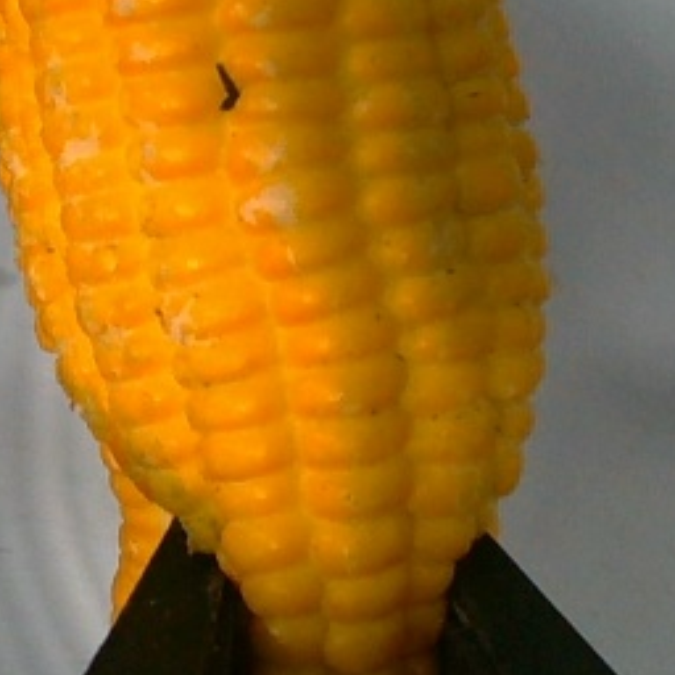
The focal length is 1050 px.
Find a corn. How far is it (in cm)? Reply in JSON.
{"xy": [241, 51], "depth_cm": 7.7}
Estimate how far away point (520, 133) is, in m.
0.088
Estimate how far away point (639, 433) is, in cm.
18.4
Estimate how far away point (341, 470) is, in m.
0.078
